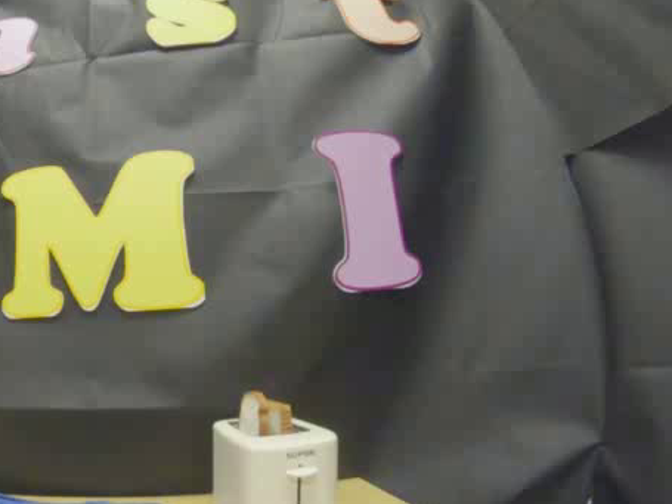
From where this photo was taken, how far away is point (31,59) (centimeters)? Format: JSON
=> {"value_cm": 85.9}
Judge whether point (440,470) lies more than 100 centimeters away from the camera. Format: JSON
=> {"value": false}
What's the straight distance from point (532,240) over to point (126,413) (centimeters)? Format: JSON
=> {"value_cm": 78.3}
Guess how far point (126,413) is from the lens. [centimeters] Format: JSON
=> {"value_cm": 63.4}
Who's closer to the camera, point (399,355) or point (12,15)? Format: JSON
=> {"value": "point (399,355)"}
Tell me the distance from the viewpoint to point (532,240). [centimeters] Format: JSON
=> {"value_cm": 83.1}
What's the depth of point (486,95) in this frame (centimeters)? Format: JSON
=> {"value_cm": 92.4}
